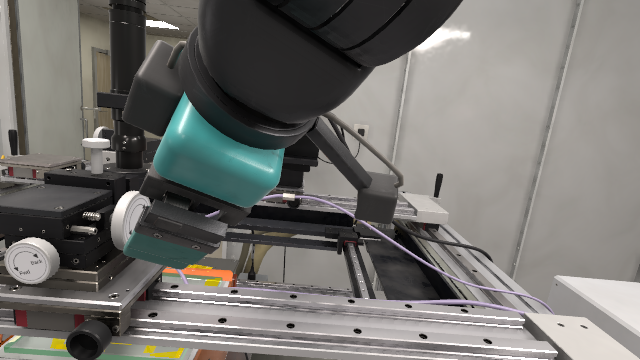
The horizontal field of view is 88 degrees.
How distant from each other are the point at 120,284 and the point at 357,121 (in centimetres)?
166.8

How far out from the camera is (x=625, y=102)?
187.1 centimetres

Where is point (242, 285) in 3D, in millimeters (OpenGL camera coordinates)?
(-251, -342, -1081)

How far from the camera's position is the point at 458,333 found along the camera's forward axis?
1.087ft

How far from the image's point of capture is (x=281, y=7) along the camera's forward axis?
0.113m

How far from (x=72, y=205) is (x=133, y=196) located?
1.73 inches

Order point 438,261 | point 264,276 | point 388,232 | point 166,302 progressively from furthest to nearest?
1. point 264,276
2. point 388,232
3. point 438,261
4. point 166,302

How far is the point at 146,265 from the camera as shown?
319mm

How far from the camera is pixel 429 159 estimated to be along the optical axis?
6.271 ft

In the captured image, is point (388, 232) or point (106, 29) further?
point (106, 29)

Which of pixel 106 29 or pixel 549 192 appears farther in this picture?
pixel 106 29

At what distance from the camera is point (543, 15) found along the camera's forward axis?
176.4cm

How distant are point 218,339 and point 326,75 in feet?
0.822

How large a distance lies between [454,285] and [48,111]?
8.777ft

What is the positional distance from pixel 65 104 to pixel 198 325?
2934 millimetres

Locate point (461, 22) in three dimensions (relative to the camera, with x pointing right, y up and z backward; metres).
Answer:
(0.747, 0.831, -1.760)

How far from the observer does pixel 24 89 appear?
6.107 feet

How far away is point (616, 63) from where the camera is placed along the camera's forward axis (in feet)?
5.989

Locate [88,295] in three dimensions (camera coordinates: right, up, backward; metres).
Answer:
(-0.184, -0.092, -0.265)

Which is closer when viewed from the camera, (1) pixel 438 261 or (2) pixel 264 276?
(1) pixel 438 261

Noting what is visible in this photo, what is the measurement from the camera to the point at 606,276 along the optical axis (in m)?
2.099

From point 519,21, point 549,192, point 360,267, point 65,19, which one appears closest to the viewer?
point 360,267

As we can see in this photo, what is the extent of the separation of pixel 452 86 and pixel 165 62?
1906 millimetres
